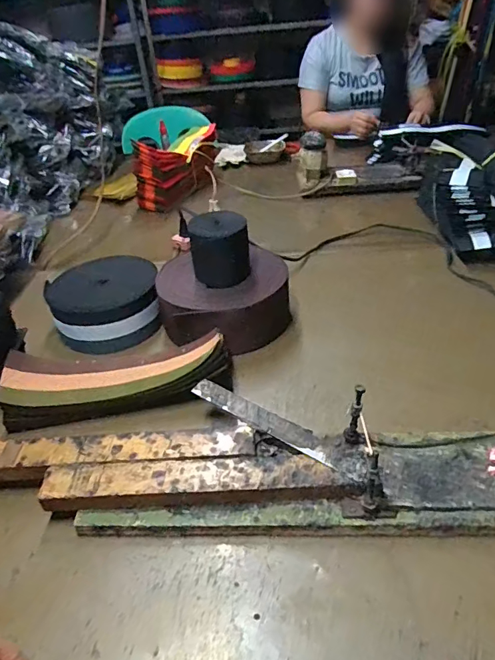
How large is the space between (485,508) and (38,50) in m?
1.203

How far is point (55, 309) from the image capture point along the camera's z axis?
0.657 metres

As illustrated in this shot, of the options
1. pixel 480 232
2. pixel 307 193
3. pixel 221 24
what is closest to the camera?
pixel 480 232

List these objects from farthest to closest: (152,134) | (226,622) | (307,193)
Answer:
(152,134)
(307,193)
(226,622)

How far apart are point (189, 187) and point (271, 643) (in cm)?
107.4

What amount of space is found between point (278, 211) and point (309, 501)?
2.894 ft

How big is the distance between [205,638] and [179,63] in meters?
2.450

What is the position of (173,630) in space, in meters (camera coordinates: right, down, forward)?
(-0.061, 0.249, 0.375)

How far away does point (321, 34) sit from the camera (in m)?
1.584

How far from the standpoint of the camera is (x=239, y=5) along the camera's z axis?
2.138m

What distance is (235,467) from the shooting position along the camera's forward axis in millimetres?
448

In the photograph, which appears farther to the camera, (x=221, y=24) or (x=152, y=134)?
(x=221, y=24)

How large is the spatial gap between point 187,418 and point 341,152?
128.9cm

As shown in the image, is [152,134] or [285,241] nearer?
[285,241]

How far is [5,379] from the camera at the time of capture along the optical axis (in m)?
0.543

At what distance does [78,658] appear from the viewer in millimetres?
365

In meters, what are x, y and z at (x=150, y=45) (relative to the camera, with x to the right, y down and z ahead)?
(-0.463, -1.361, 2.168)

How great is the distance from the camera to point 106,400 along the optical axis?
0.554 m

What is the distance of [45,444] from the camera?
0.488 m

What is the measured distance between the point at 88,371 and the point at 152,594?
282 millimetres

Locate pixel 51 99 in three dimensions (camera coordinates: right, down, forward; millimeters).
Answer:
(-445, -524, 1030)

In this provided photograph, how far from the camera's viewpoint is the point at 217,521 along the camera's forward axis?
0.431 metres

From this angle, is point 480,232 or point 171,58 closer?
point 480,232
